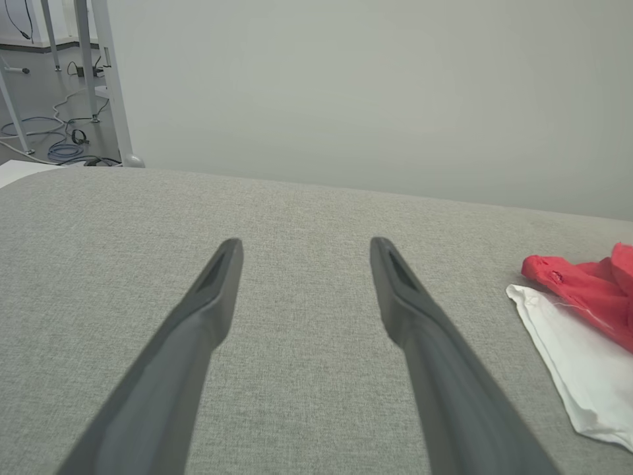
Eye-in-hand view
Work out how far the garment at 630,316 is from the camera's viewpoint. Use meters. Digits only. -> 0.272
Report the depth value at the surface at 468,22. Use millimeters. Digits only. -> 501
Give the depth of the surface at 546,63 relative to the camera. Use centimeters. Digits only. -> 53.3
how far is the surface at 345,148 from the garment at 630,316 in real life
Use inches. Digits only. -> 19.0
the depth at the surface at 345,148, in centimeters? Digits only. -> 63.6
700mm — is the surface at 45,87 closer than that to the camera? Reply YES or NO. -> NO
